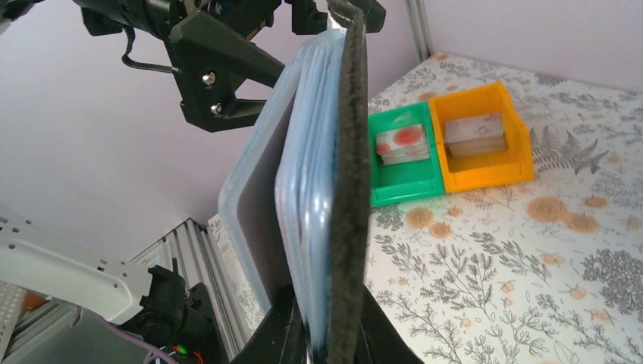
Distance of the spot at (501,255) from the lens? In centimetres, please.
42.6 centimetres
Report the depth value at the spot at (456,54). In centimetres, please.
78.2 centimetres
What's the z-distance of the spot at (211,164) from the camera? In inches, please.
28.7 inches
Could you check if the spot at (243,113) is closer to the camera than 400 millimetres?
yes
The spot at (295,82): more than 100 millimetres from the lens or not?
no
